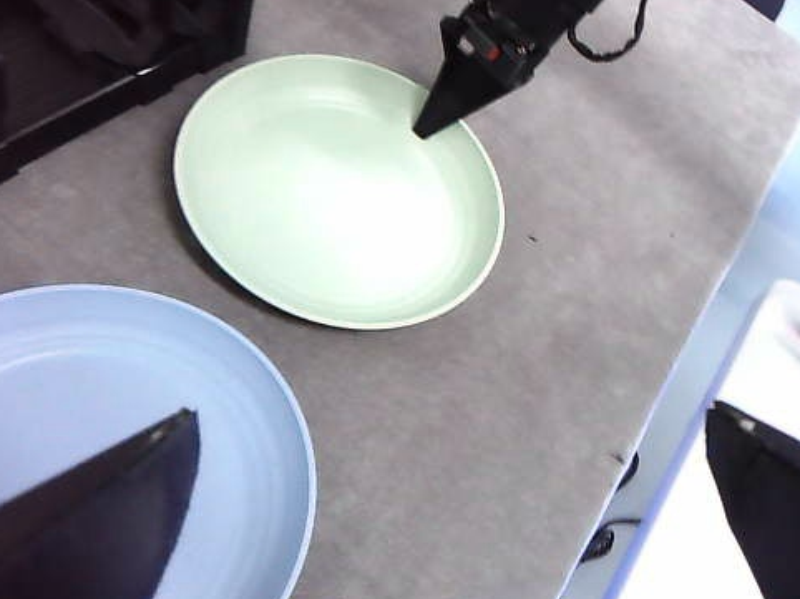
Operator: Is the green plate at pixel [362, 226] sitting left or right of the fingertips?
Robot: Left.
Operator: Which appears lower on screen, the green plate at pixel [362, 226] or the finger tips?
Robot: The finger tips.
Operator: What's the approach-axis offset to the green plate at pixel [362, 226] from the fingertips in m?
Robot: About 0.339 m.
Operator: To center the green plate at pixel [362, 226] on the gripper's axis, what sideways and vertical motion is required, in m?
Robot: 0.058 m to the left, 0.063 m down.
